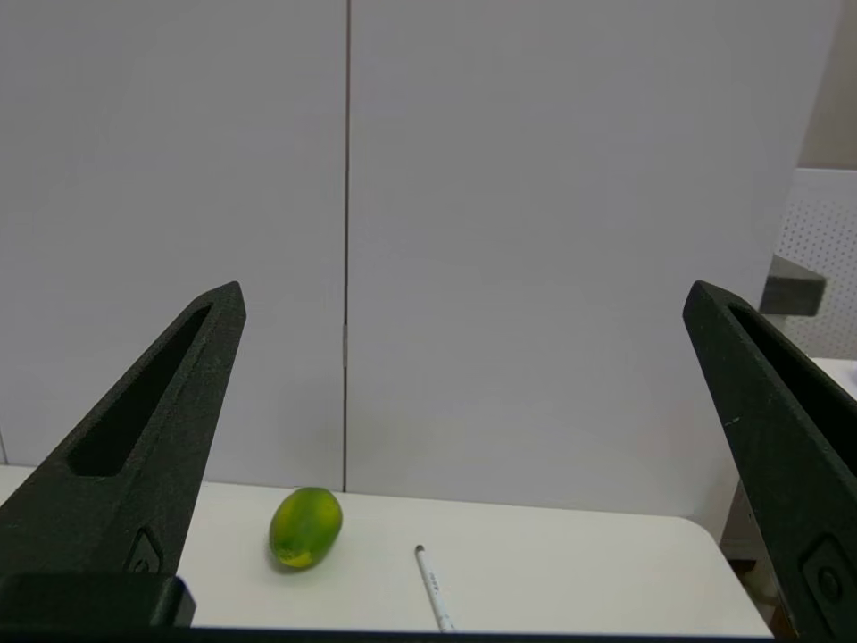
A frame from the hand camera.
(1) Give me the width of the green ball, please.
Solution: Approximately 6.1 centimeters
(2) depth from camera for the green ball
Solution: Approximately 53.4 centimeters
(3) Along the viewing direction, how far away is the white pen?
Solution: Approximately 53.4 centimeters
